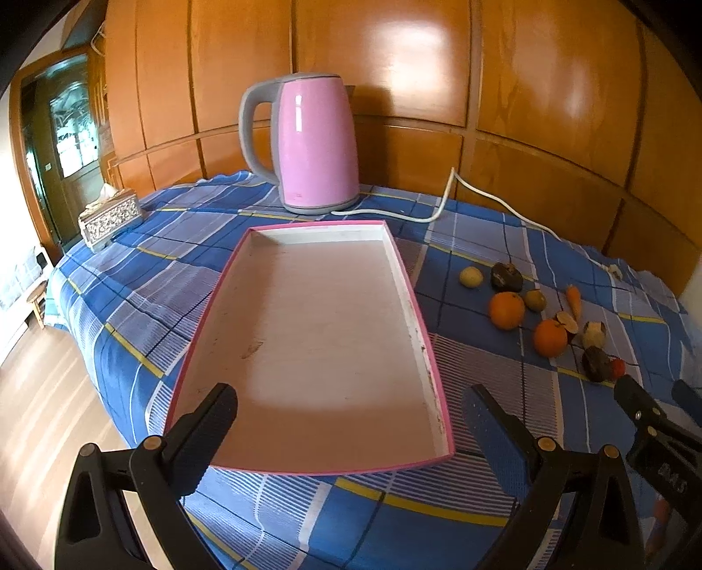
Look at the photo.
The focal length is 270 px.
<question>More than 0.25 m between the camera and the point at (x=567, y=250)?</question>
<answer>Yes</answer>
<question>So how far is the point at (x=496, y=196) from the point at (x=420, y=203)? Report lengths in meters.</question>
<answer>roughly 0.17 m</answer>
<question>The point at (x=379, y=199) is how far from the camera? Report lengths in meters.</question>
<answer>The depth is 0.48 m.</answer>
<question>What distance is the point at (x=496, y=196) from the camera at? Report lengths in meters.</question>
<answer>About 0.47 m from the camera.</answer>
<question>Measure the point at (x=530, y=205) to the point at (x=567, y=250), straight line. Report lengths in meters.</question>
<answer>0.15 m or so.</answer>
<question>I want to know how far the point at (x=530, y=205) is from the camera. Report lengths in meters.</question>
<answer>0.44 m, roughly.</answer>
<question>the camera and the point at (x=420, y=203) less than 0.2 m apart?</question>
<answer>No</answer>
<question>nearer the camera? the point at (x=258, y=277) or the point at (x=156, y=396)</question>
<answer>Should be the point at (x=156, y=396).</answer>
